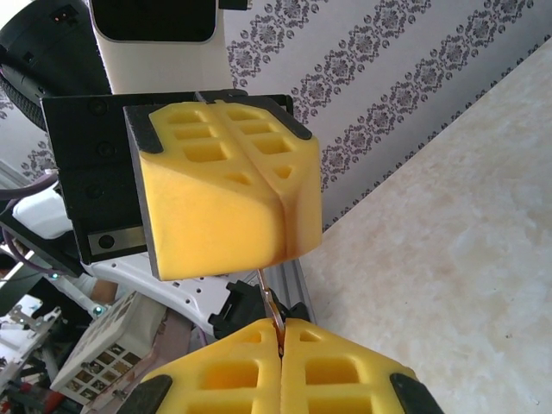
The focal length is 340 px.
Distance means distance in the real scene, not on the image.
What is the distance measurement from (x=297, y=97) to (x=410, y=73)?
22.5 centimetres

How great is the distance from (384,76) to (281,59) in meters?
0.201

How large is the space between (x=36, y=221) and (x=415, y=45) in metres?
0.671

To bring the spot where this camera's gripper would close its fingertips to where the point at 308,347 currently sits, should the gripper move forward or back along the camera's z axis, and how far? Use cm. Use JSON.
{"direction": "back", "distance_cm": 1.9}

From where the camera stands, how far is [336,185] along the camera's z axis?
73.0 centimetres

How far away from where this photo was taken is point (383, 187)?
64.0 centimetres

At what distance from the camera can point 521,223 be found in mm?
380

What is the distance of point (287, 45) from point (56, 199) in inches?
18.74

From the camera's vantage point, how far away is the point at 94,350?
2.153 feet

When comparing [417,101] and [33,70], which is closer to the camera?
[33,70]

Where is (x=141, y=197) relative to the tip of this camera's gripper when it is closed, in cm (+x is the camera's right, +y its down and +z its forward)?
(-4.1, -3.9, 0.7)

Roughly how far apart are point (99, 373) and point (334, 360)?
772mm

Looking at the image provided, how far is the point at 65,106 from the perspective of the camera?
113 mm

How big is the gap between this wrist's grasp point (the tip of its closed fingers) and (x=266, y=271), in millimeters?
667

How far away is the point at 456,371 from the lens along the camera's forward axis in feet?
1.064

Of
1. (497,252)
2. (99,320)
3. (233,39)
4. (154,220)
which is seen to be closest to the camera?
(154,220)

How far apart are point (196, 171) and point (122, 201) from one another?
2.74 inches

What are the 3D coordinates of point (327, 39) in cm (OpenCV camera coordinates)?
(9.3, -31.3, 61.6)

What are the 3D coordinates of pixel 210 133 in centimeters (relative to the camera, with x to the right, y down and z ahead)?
(-1.8, -2.2, 9.5)

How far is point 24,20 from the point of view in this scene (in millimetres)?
164

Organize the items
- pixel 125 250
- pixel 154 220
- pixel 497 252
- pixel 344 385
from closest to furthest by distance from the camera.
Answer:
pixel 344 385, pixel 154 220, pixel 125 250, pixel 497 252

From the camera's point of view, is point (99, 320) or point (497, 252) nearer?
point (497, 252)

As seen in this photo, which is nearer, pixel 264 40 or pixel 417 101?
pixel 264 40

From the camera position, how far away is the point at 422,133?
0.697 metres

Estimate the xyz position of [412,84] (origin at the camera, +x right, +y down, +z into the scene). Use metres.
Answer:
(0.267, -0.248, 0.659)

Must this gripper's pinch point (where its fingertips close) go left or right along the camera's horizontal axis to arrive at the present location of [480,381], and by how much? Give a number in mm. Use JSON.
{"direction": "right", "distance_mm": 185}

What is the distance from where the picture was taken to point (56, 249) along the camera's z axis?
0.417 m
